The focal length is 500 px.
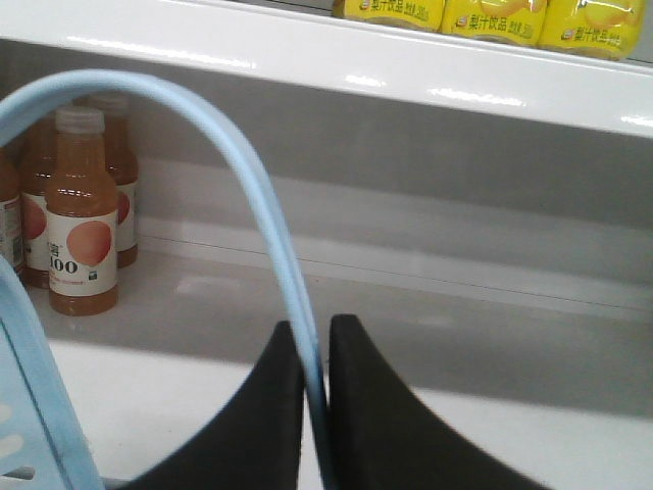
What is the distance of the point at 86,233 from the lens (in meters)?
0.451

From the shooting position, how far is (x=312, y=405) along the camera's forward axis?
0.100 meters

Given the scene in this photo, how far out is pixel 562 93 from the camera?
236 mm

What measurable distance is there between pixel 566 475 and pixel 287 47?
0.377m

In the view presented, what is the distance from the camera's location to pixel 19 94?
0.375 feet

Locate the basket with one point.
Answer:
(31, 409)

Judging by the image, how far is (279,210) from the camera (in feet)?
0.368

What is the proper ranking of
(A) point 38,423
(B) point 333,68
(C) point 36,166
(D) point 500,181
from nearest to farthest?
(A) point 38,423, (B) point 333,68, (C) point 36,166, (D) point 500,181

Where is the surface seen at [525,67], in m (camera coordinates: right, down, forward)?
(0.097, -0.071, 0.233)

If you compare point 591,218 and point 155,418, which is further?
point 591,218

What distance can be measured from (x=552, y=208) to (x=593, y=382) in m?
0.206

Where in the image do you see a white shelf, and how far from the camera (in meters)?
(429,338), 0.538 meters

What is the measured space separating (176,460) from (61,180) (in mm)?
432

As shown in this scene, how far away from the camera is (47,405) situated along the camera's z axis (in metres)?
0.169

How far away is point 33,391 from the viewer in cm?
16.6

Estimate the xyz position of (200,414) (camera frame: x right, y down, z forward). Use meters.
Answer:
(-0.086, 0.144, 0.379)

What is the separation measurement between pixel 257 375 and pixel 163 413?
0.324 m

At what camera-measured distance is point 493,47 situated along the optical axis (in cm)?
23.2

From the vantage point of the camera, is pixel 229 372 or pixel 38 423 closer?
pixel 38 423
